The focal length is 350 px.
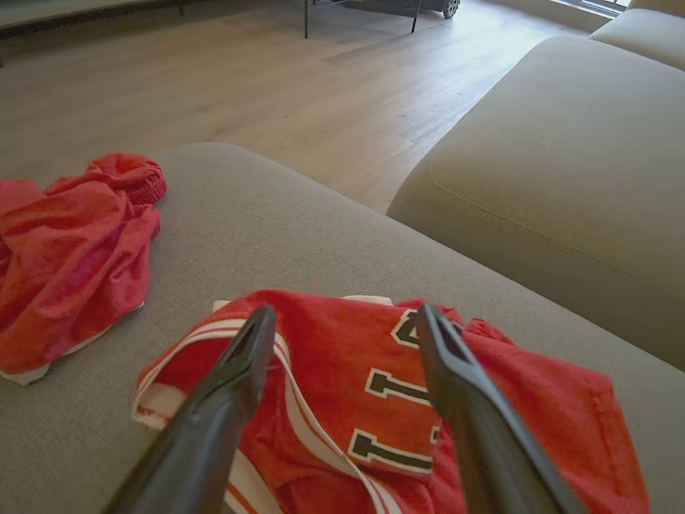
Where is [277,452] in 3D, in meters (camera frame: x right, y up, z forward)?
(-0.032, -0.096, 0.166)

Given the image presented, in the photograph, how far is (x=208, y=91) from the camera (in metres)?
1.417

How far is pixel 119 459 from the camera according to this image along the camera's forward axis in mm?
200

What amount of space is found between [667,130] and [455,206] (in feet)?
1.770

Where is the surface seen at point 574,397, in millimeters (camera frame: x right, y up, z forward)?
(159, -97, 234)

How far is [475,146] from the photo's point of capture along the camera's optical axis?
0.586m

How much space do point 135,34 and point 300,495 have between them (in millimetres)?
2249

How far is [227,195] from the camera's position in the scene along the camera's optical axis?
39.4cm

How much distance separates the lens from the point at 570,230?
0.474 m

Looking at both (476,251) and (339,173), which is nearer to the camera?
(476,251)

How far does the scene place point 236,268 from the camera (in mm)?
313

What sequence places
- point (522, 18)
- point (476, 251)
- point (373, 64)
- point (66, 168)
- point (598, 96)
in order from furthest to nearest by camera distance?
point (522, 18)
point (373, 64)
point (66, 168)
point (598, 96)
point (476, 251)

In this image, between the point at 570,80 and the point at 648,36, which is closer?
the point at 570,80

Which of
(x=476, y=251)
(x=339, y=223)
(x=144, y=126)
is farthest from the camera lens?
(x=144, y=126)

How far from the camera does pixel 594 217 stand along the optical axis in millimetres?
478

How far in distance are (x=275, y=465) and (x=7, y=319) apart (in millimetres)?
212

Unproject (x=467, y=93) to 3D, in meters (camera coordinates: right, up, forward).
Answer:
(0.569, 0.739, 1.660)

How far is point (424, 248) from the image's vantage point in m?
0.367

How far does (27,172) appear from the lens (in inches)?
38.30

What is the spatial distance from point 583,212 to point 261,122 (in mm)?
1093

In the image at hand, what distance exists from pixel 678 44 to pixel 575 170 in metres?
1.385

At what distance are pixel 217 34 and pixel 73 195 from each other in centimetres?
196.5

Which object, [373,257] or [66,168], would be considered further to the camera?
[66,168]
